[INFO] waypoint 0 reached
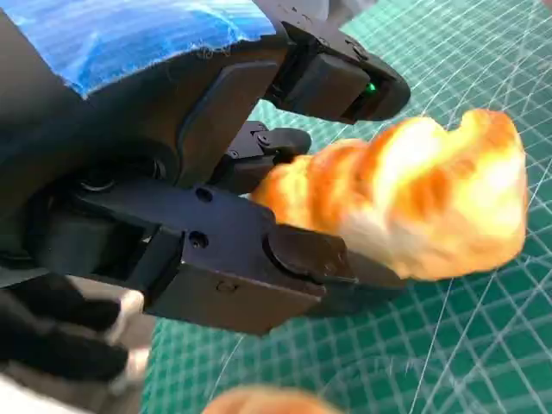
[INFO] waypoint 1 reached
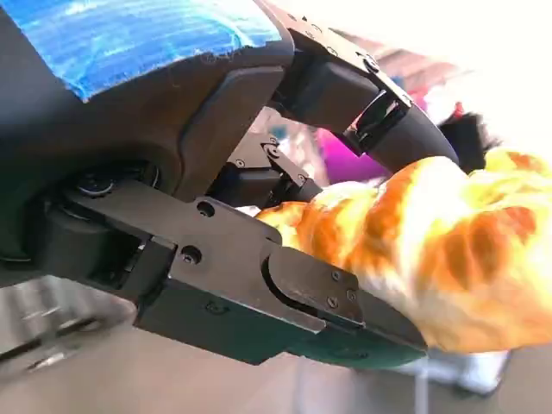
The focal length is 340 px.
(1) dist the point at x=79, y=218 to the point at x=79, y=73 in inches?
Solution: 0.9 inches
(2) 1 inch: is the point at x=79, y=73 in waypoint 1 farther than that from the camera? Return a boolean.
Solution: true
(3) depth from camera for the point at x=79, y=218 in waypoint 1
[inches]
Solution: 2.3 inches
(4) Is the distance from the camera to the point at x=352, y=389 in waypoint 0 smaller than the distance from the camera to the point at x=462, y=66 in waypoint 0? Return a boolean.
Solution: true
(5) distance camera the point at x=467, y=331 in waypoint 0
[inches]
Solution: 4.6 inches
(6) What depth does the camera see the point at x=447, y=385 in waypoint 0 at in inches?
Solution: 4.3 inches
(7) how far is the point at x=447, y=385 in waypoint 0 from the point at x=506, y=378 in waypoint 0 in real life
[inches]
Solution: 0.7 inches
